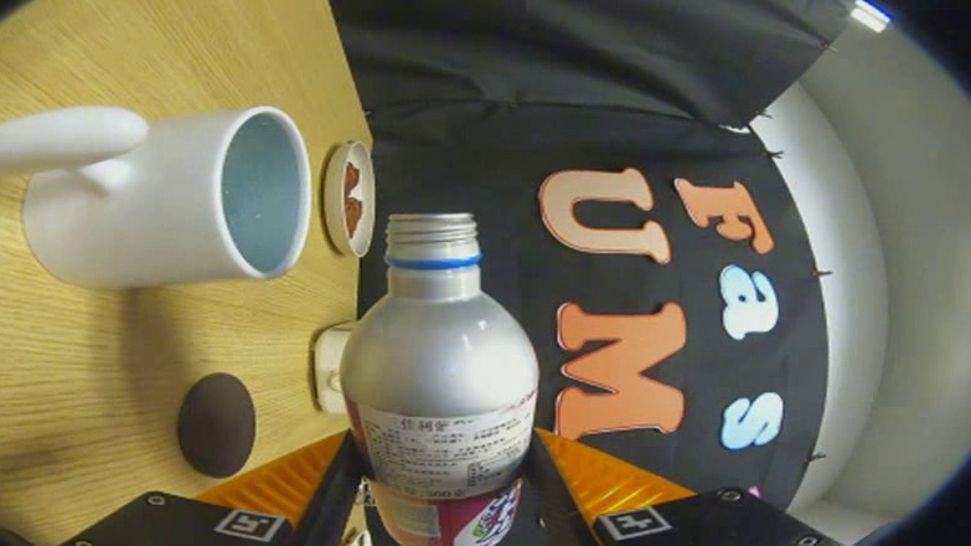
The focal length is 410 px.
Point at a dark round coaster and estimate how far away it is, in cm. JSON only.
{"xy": [216, 423], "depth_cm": 25.7}
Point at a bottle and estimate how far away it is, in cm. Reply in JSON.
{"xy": [439, 377], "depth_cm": 10.4}
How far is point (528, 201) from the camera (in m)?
0.852
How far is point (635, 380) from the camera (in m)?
0.753
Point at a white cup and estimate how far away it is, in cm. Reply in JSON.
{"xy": [174, 199], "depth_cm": 11.2}
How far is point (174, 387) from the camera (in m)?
0.212
